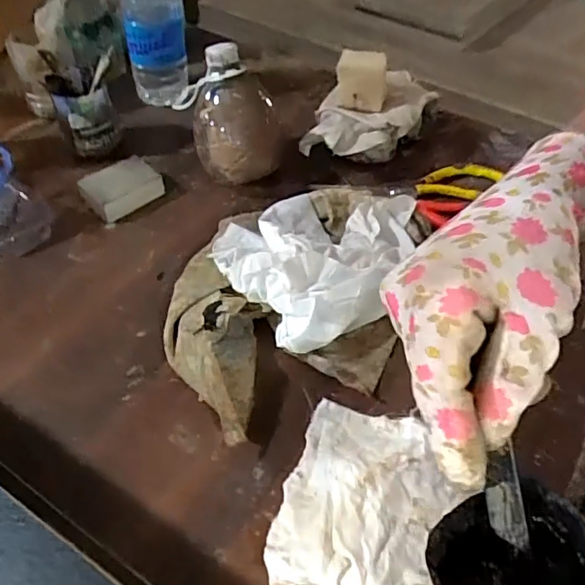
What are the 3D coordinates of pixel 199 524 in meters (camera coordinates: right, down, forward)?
(-0.061, 0.152, 0.369)

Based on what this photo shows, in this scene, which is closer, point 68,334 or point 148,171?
point 68,334

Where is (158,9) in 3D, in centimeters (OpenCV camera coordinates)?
(-14.6, -30.9, 61.3)

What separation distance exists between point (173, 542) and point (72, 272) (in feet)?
0.864

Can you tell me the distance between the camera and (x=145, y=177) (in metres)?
0.573

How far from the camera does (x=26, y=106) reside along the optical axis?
67.6cm

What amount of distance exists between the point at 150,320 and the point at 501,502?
1.098ft

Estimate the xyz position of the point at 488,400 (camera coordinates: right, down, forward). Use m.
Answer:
(0.077, 0.042, 0.221)

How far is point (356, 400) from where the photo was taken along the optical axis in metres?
0.431

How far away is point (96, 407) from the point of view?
1.407ft

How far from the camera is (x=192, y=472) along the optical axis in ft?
1.288

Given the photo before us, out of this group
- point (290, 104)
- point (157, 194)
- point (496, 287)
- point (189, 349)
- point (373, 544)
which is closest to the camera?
point (496, 287)

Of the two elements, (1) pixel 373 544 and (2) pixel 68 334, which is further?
(2) pixel 68 334

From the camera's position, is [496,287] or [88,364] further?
[88,364]

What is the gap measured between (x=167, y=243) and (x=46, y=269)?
11.0 centimetres

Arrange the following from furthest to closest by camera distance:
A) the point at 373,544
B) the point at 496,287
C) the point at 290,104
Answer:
the point at 290,104 > the point at 373,544 > the point at 496,287

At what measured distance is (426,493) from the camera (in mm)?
353

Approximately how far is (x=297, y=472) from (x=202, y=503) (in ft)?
0.220

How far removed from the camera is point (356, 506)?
13.49 inches

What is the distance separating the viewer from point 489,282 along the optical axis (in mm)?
215

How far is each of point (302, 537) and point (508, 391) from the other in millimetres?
179

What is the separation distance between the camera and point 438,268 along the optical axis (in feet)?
0.709

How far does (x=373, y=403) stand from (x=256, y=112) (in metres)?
0.308
